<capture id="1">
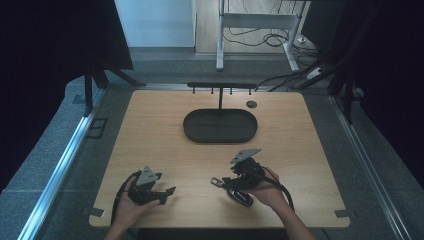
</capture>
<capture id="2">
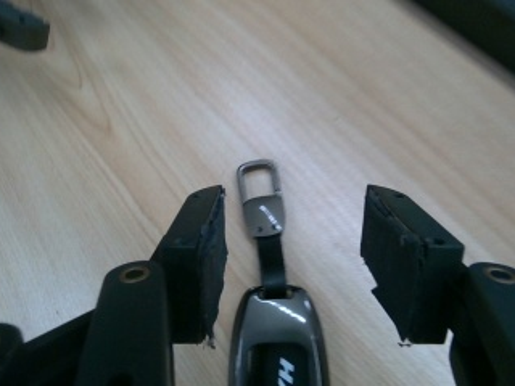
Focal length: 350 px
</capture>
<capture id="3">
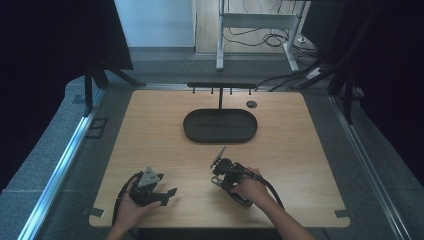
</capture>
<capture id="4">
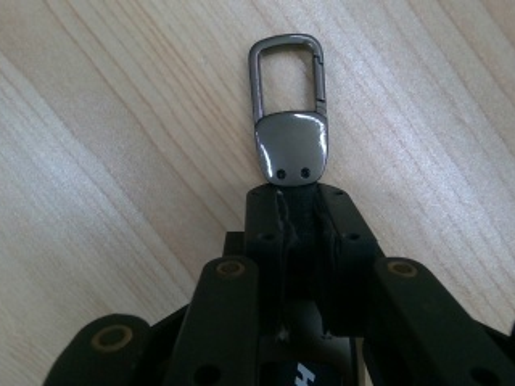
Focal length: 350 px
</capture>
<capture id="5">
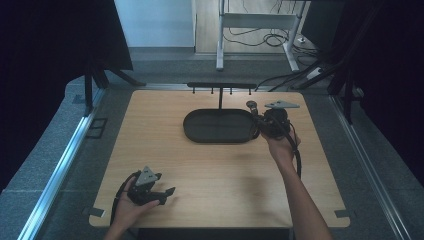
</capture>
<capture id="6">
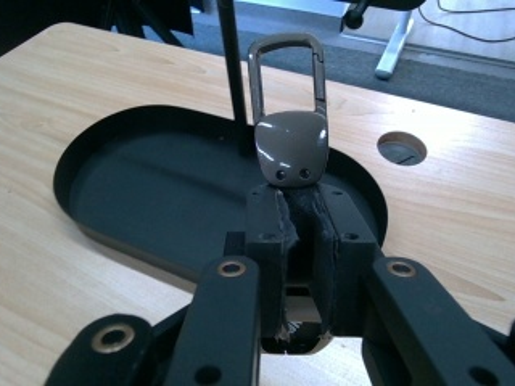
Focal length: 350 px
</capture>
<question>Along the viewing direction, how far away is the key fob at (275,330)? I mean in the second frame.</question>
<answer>about 14.6 cm</answer>
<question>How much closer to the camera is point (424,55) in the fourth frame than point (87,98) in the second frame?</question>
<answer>11.2 cm</answer>
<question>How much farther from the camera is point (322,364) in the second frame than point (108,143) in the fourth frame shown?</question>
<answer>3.4 cm</answer>
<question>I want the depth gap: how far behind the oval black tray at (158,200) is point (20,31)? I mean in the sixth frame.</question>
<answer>about 81.1 cm</answer>
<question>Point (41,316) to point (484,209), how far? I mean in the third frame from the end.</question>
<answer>about 14.9 cm</answer>
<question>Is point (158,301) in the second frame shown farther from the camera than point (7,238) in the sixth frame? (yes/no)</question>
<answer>no</answer>
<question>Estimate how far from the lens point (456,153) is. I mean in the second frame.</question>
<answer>about 18.6 cm</answer>
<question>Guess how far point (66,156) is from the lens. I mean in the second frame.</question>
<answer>about 20.1 cm</answer>
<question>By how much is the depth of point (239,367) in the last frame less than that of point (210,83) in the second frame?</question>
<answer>16.4 cm</answer>
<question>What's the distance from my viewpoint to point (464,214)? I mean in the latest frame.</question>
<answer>about 30.3 cm</answer>
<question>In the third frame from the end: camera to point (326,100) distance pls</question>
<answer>about 10.4 cm</answer>
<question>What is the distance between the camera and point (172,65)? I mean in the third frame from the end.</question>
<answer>about 10.6 cm</answer>
